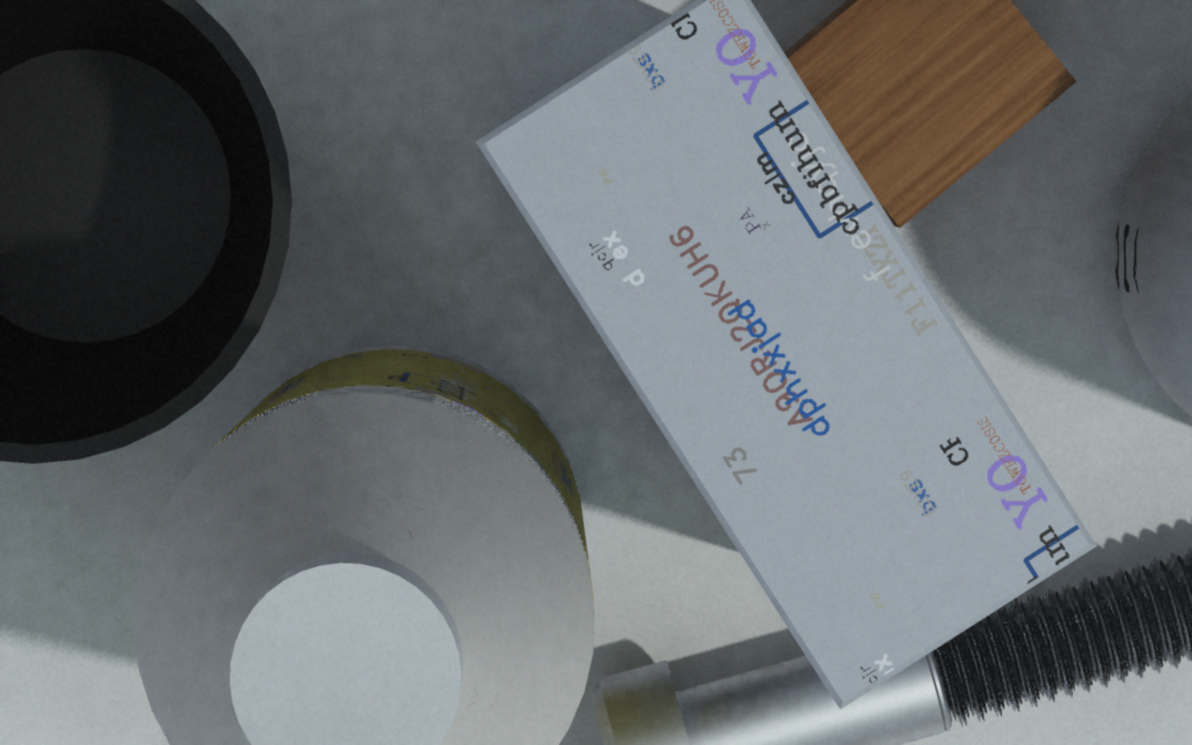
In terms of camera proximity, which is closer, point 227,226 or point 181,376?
point 181,376

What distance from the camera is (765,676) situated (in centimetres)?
66.3

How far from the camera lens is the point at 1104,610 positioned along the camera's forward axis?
0.663 metres

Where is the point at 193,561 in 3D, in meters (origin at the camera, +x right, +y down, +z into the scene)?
(-0.057, 0.026, 0.537)

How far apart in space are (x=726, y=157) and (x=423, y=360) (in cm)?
15.2

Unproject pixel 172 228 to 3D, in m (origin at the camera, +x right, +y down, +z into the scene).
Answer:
(-0.074, -0.025, 0.672)

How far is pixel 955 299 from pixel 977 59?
62 mm

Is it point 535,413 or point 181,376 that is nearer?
point 181,376

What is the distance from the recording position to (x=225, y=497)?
21.21 inches

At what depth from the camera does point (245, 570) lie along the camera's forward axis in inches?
20.62

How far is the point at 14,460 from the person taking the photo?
23.69 inches

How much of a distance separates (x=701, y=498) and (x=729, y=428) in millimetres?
184

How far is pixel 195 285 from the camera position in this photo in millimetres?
673

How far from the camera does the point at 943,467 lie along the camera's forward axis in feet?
1.635

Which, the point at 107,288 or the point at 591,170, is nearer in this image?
the point at 591,170

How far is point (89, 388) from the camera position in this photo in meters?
0.637

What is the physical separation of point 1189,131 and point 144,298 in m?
0.184
